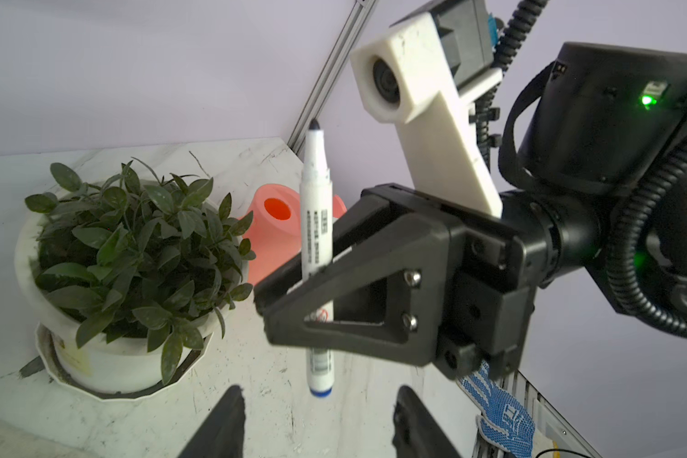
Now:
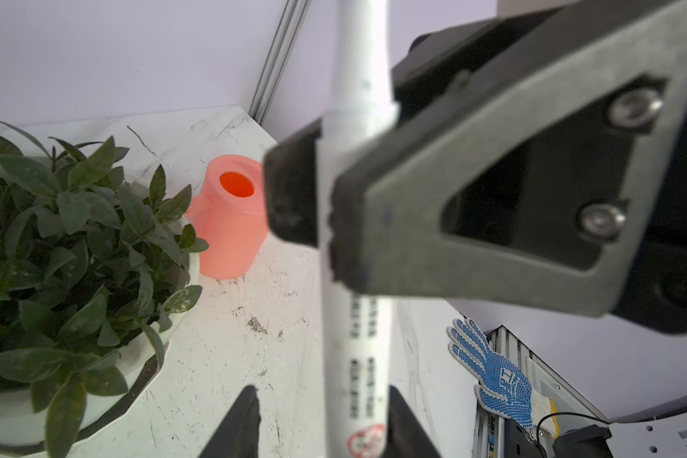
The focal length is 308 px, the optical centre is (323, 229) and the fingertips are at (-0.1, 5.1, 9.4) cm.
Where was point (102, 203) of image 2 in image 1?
[197, 219]
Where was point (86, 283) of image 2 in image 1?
[174, 272]
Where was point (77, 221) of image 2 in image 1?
[188, 231]
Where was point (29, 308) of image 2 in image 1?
[148, 284]
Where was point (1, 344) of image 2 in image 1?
[128, 305]
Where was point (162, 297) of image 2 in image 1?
[224, 289]
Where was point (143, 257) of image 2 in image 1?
[216, 259]
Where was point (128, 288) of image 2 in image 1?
[203, 280]
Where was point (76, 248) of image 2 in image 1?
[178, 247]
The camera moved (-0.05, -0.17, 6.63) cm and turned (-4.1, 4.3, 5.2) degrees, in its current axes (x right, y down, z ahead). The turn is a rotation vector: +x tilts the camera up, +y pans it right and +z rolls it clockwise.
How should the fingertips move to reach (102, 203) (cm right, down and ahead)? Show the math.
Match in image 1: (197, 219)
Lens distortion: small
With the camera's turn undone = (197, 219) rotated by (4.1, -4.3, -5.2) degrees = (167, 209)
Parallax in x = 167 − 102 = 65 px
Pixels from centre = 167 − 323 = -156 px
Depth = (focal length × move right − pixels from centre × move ahead) / parallax = (308 × (-0.05) − (-156) × 6.63) / 65 = (-15.4 − (-1034.28)) / 65 = 1018.88 / 65 = 15.7 cm
Right of the camera = (x − centre x) × depth / focal length = (102 − 323) × 15.7 / 308 = -11.3 cm
Down from the camera = (y − centre y) × depth / focal length = (203 − 229) × 15.7 / 308 = -1.3 cm
From the fingertips = (right, down, depth) − fingertips = (-11.3, -1.3, 15.7) − (-0.1, 5.1, 9.4) = (-11.2, -6.4, 6.3) cm
Is that point where the fingertips would close? no
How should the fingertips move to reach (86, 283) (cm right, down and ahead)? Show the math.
Match in image 1: (174, 272)
Lens distortion: small
With the camera's turn undone = (174, 272) rotated by (4.1, -4.3, -5.2) degrees = (150, 266)
Parallax in x = 150 − 86 = 64 px
Pixels from centre = 150 − 323 = -173 px
Depth = (focal length × move right − pixels from centre × move ahead) / parallax = (308 × (-0.05) − (-173) × 6.63) / 64 = (-15.4 − (-1146.99)) / 64 = 1131.59 / 64 = 17.7 cm
Right of the camera ≈ -13.7 cm
Down from the camera ≈ 2.9 cm
From the fingertips = (right, down, depth) − fingertips = (-13.7, 2.9, 17.7) − (-0.1, 5.1, 9.4) = (-13.6, -2.2, 8.3) cm
Is that point where the fingertips would close? no
